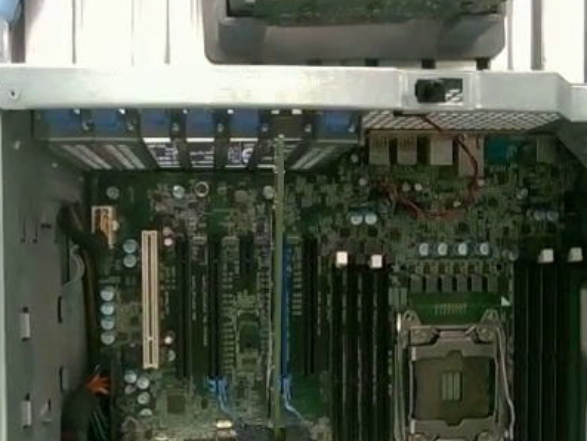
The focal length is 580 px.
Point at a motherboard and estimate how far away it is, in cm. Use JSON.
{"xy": [420, 351], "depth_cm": 38.0}
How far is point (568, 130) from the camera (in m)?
0.325
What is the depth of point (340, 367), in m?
0.382
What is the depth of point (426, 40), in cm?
39.6
